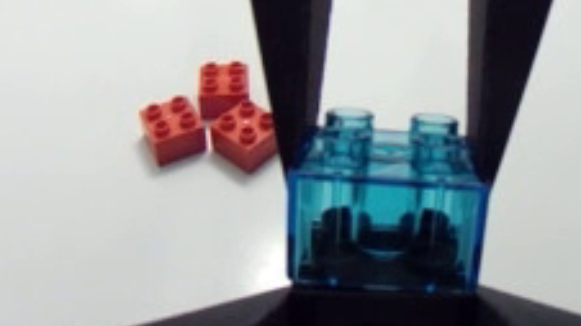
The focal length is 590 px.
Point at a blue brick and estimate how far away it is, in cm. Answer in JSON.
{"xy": [389, 209], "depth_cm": 9.5}
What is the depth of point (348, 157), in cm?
9.9
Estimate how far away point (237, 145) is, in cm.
31.6
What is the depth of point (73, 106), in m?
0.350
